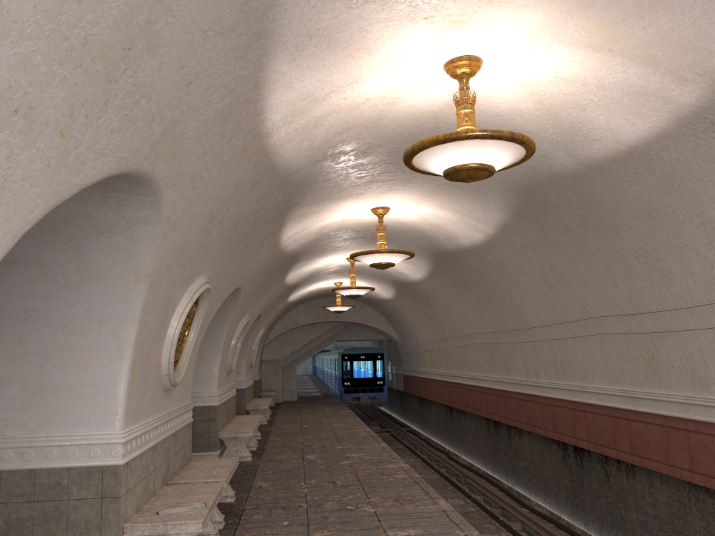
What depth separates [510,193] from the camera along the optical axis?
304 inches

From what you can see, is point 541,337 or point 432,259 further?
point 432,259

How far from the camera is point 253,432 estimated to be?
10972 mm

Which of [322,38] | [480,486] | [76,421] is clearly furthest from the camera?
[480,486]

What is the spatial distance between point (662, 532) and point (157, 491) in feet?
19.1

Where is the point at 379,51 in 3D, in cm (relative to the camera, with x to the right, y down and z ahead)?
(16, -154, 440)

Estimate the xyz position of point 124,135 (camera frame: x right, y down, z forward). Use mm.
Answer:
(-1150, -653, 3058)

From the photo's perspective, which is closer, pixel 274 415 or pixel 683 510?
pixel 683 510

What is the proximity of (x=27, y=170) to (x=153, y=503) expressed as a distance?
3998 mm

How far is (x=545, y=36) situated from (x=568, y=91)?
83 centimetres

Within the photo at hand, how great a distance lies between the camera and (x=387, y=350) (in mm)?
28447

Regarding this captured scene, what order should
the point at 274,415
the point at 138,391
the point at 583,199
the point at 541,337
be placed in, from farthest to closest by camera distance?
the point at 274,415 > the point at 541,337 > the point at 583,199 > the point at 138,391

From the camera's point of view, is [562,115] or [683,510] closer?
[562,115]

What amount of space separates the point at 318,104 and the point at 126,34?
2506 mm

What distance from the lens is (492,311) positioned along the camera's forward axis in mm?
12206

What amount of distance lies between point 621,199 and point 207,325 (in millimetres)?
5326

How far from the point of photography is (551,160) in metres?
6.46

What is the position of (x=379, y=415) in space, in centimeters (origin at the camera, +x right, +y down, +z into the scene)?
(96, 644, 2699)

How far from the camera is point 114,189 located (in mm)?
3901

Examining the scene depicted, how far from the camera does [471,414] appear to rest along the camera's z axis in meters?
15.4

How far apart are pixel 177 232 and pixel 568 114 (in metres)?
3.51

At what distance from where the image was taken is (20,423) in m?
4.80

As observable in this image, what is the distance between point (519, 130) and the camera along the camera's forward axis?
6059 millimetres
